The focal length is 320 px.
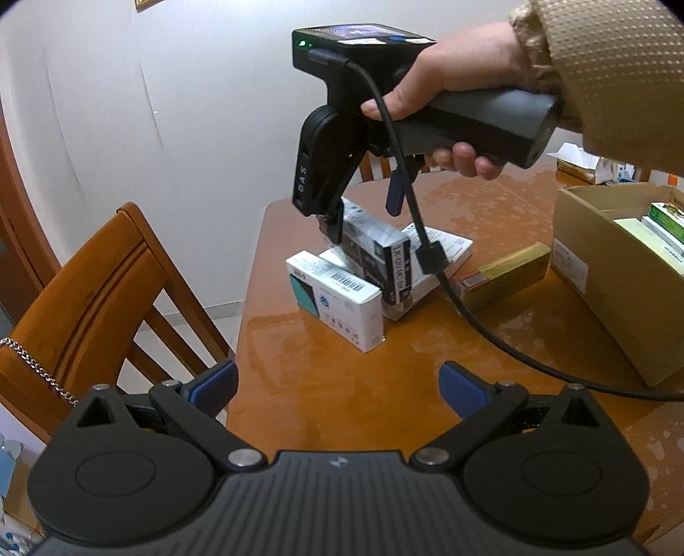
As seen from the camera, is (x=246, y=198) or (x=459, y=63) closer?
(x=459, y=63)

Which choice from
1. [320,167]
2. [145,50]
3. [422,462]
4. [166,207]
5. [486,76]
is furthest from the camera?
[166,207]

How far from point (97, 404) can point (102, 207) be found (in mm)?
1543

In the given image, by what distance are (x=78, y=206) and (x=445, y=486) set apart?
172.4 cm

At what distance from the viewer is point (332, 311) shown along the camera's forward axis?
29.9 centimetres

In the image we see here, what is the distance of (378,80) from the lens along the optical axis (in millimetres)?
154

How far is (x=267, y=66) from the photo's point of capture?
36.45 inches

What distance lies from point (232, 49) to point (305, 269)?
1076mm

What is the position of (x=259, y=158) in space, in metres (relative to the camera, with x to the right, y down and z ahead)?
(-0.303, -0.506, 1.132)

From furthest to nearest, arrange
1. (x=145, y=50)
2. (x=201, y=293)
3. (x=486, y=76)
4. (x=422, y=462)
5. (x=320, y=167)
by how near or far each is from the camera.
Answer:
(x=201, y=293) > (x=145, y=50) > (x=320, y=167) > (x=486, y=76) > (x=422, y=462)

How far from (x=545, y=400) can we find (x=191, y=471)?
9.9cm

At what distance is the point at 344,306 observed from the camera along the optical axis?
0.277m

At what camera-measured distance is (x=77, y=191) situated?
107.6 cm

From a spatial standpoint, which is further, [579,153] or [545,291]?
[579,153]

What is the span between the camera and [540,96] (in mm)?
106

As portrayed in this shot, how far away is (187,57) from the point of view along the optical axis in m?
0.855

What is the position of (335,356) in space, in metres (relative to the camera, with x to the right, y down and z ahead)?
(-0.002, 0.063, 0.295)

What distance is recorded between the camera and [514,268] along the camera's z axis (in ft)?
0.964

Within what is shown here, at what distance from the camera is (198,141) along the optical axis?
106.2cm

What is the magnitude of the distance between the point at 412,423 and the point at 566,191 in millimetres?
289

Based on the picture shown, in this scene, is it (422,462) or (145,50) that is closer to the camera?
(422,462)

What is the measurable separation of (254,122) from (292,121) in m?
0.143

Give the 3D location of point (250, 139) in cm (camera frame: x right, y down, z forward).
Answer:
(-33.2, -56.8, 108.6)
